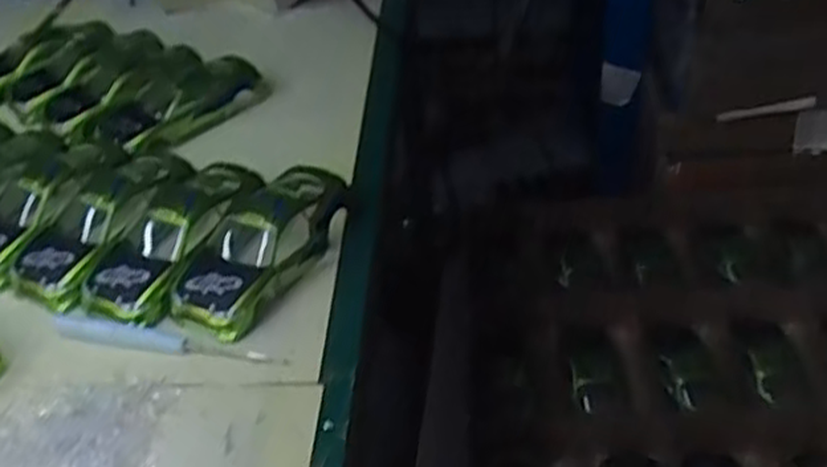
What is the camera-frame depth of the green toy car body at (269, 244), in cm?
47.4
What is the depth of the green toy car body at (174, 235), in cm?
48.5
